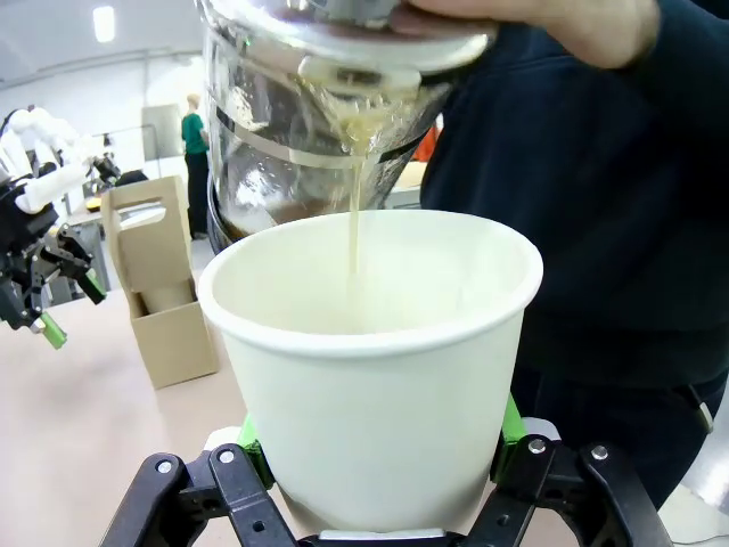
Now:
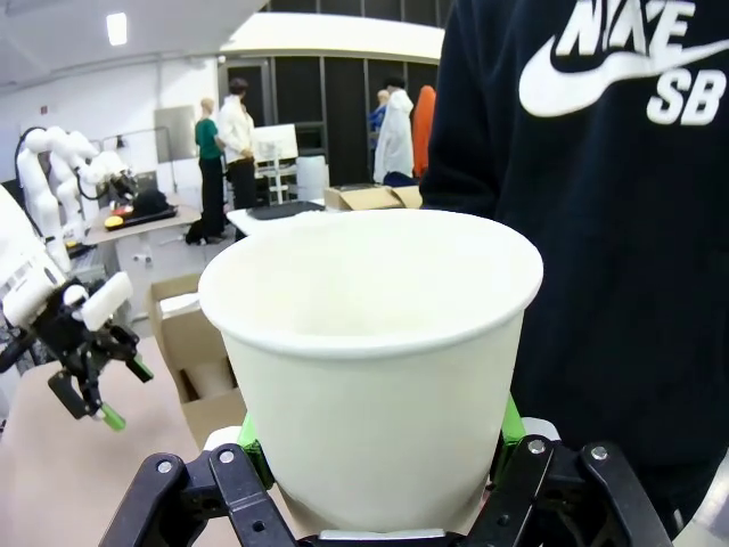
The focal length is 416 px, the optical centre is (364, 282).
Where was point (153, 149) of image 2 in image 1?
[140, 148]
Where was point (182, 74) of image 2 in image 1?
[169, 71]
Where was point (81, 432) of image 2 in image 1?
[32, 374]
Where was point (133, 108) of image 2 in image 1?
[119, 105]
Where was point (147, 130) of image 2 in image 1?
[134, 128]
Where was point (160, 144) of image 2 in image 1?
[146, 142]
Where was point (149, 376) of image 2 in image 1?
[102, 296]
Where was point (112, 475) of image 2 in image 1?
[54, 411]
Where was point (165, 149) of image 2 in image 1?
[152, 147]
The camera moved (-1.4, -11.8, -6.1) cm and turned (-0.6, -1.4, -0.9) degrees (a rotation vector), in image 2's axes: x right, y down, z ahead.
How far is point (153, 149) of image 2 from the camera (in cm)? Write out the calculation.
Match in image 1: (140, 148)
Lens distortion: too large to triangulate
Depth by eye ~ 533.3 cm
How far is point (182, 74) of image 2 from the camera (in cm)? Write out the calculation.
Match in image 1: (169, 71)
Lens distortion: too large to triangulate
Depth by eye ~ 519.6 cm
